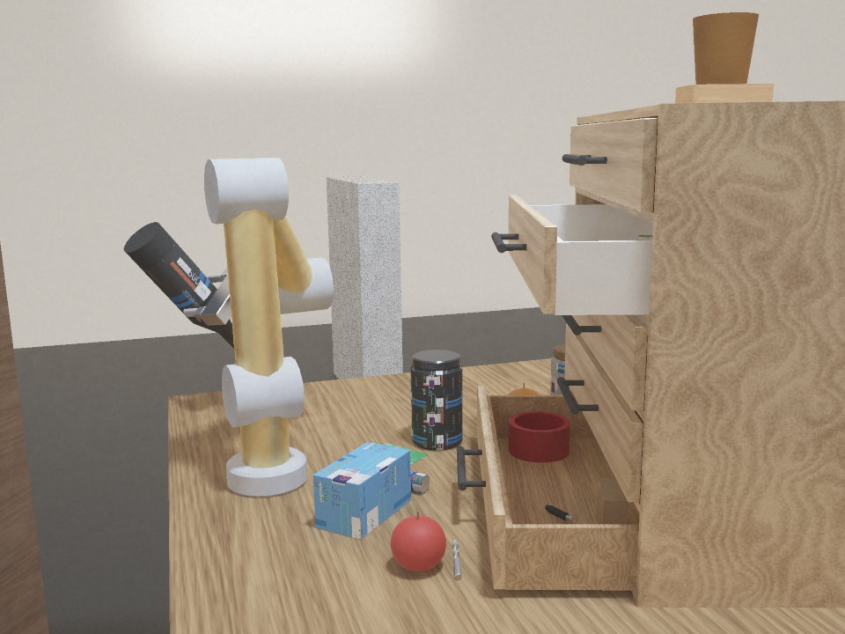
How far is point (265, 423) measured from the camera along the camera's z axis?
3.721 feet

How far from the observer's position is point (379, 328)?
3681mm

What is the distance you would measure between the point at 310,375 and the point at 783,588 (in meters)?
3.695

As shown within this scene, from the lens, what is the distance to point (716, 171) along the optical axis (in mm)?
760

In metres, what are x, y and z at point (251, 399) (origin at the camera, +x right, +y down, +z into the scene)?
(-0.233, 0.112, 1.107)

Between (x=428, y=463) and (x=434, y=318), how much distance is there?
178.55 inches

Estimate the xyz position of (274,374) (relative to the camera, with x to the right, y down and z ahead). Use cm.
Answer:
(-20.6, 8.0, 112.9)

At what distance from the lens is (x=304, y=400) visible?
1558 millimetres

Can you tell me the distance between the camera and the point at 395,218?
3.600 metres

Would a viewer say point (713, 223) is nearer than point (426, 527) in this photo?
Yes

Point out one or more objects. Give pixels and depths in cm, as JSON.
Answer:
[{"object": "jar", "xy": [437, 400], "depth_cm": 127.3}, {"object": "cup", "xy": [723, 47], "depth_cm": 94.5}]

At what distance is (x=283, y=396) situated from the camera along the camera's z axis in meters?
1.127

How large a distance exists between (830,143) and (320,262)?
2.645 feet

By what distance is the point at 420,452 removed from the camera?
1289 mm

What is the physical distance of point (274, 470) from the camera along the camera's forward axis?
1138 millimetres

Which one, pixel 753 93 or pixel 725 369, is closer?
pixel 725 369

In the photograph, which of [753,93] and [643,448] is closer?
[643,448]

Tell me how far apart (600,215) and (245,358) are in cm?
56.6
